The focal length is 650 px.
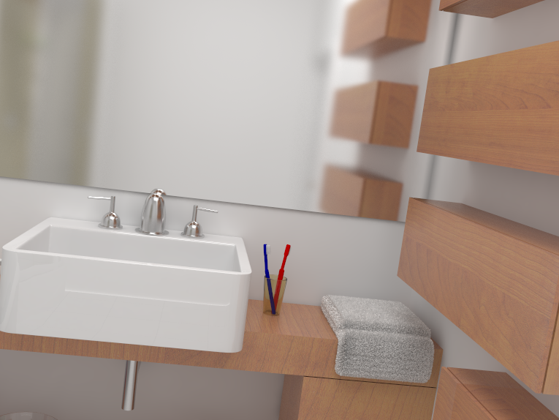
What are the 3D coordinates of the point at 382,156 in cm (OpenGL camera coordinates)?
(35, 18, -225)

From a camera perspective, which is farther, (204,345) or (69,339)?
(69,339)

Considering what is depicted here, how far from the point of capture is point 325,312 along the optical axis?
2.19 metres

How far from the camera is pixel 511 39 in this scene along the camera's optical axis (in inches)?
70.0

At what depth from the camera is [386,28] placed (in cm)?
219

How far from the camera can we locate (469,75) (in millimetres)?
1617

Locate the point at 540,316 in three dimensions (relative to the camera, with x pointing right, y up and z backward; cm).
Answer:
(47, -19, -117)

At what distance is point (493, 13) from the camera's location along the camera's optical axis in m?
1.85

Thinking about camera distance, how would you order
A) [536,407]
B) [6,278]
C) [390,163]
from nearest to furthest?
1. [536,407]
2. [6,278]
3. [390,163]

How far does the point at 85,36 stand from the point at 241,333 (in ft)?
3.58

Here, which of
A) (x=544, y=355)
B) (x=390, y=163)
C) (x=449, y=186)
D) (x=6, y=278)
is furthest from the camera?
(x=390, y=163)

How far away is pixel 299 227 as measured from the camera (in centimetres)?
226

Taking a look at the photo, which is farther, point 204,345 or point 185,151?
point 185,151

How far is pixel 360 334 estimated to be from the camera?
1.95 metres

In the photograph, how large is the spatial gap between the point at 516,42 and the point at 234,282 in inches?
38.7

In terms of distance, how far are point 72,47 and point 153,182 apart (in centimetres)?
51

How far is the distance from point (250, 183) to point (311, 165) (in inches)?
8.6

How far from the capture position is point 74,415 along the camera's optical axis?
2270mm

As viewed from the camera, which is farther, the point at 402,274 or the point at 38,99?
the point at 38,99

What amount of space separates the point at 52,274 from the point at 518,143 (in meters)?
1.15

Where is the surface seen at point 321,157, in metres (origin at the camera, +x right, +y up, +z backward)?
(0.14, 0.18, -2.23)

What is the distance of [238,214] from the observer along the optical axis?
7.32 feet

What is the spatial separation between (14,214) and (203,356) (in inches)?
32.3
